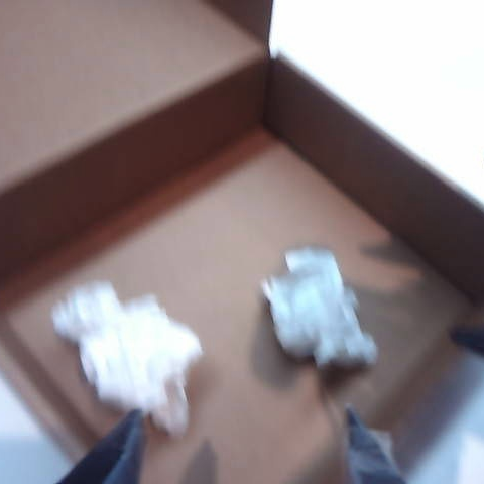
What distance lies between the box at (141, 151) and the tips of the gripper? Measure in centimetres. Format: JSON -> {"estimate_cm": 18.1}
